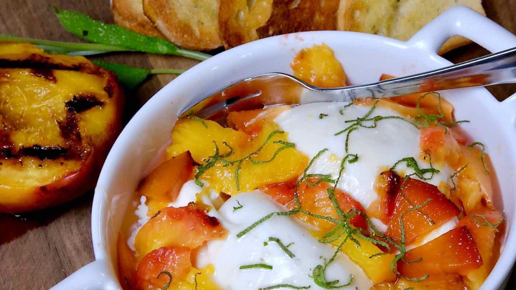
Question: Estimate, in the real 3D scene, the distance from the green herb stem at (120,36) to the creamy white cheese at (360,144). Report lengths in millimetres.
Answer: 152

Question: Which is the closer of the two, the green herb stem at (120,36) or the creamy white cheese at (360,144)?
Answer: creamy white cheese

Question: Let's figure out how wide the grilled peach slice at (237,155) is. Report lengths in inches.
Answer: 1

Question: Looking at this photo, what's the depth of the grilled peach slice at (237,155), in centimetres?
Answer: 31

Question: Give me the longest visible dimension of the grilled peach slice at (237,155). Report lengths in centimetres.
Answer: 5

